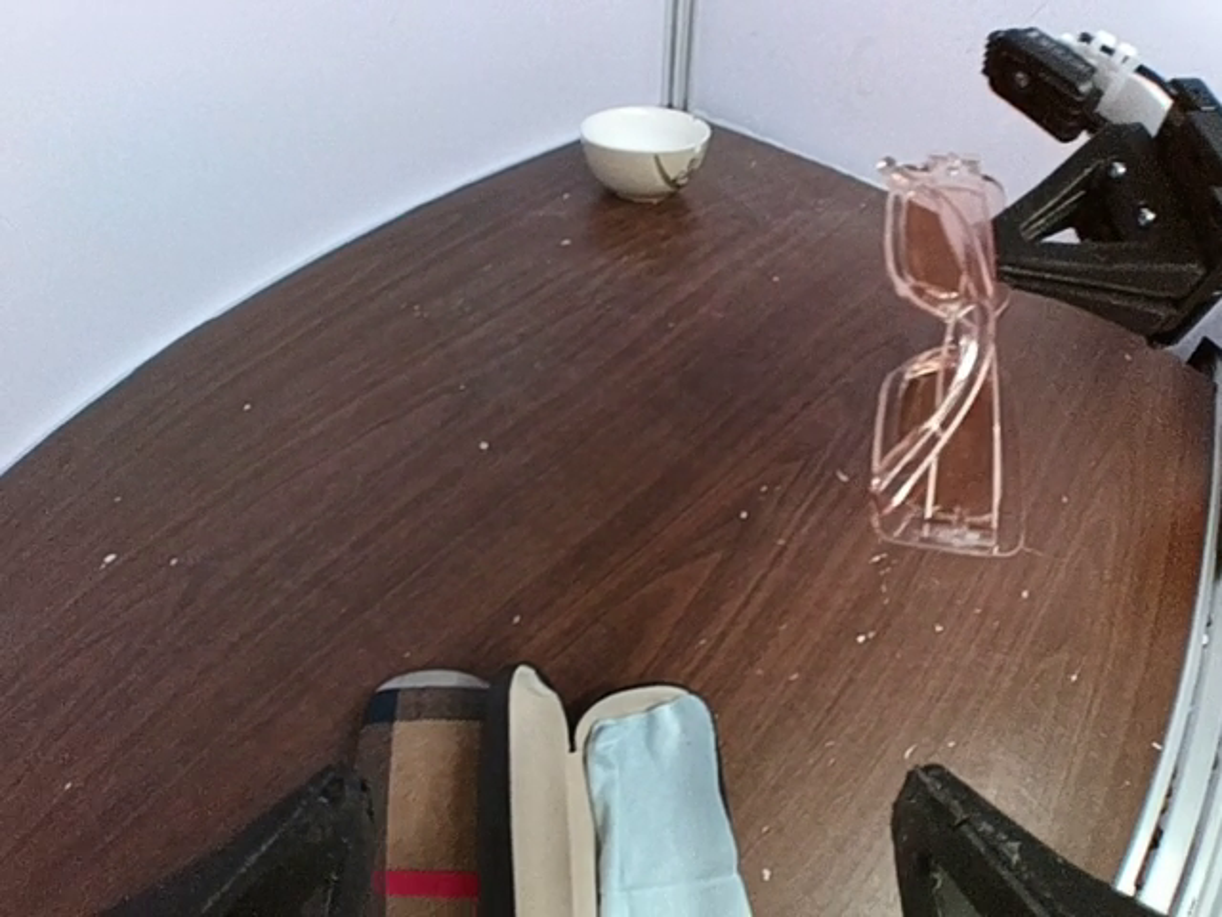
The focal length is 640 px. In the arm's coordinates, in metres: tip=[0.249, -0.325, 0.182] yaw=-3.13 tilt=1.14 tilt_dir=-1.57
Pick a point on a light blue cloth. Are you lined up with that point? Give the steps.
Light blue cloth: pixel (669, 854)
Where the gripper would land, going straight down: (627, 887)
Offset right in the image: about 0.016 m
Offset up in the image: about 0.013 m
Image right, in the arm's axes = (cos(yaw), sin(yaw)) = (cos(-3.13), sin(-3.13)) = (-1.000, -0.012)
Image up, in the arm's axes = (-sin(yaw), cos(yaw)) = (0.012, -1.000)
Move = offset right * image right + offset up * image up = 0.016 * (-1.000, -0.012) + 0.013 * (0.012, -1.000) = (-0.016, -0.013) m
Target = tip + move = (0.249, -0.325) + (-0.016, -0.013) = (0.233, -0.338) m
Distance to move = sqrt((-0.016)^2 + (-0.013)^2) = 0.021 m
Lined up (within 0.02 m)? 0.021 >= 0.02, so no
